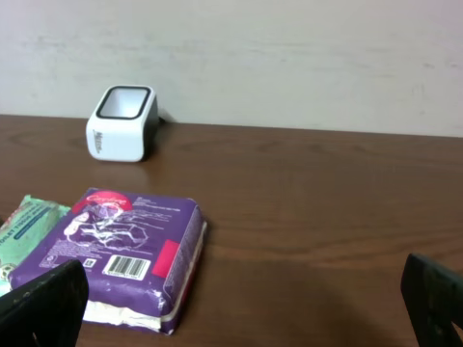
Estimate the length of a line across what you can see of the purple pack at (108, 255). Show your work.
True span: about 12.6 cm
Edge pixels: (39, 245), (193, 268)
Span in the image = sqrt((193 - 39)^2 + (268 - 245)^2) = 156 px
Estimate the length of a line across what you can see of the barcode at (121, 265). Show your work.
True span: about 3.0 cm
Edge pixels: (107, 263), (146, 270)
Span in the image = sqrt((146 - 107)^2 + (270 - 263)^2) = 40 px
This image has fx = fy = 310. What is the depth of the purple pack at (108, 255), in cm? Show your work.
Depth = focal length * true span / span in the image = 310 * 12.6 / 156 = 25.0 cm
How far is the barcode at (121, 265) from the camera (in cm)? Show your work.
Depth = focal length * true span / span in the image = 310 * 3.0 / 40 = 23.2 cm
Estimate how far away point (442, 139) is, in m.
0.556
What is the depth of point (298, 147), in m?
0.524
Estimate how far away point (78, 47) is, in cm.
54.6
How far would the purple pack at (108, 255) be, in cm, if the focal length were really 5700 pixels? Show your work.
Depth = focal length * true span / span in the image = 5700 * 12.6 / 156 = 460.4 cm
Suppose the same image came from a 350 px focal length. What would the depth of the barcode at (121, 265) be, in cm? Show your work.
Depth = focal length * true span / span in the image = 350 * 3.0 / 40 = 26.2 cm
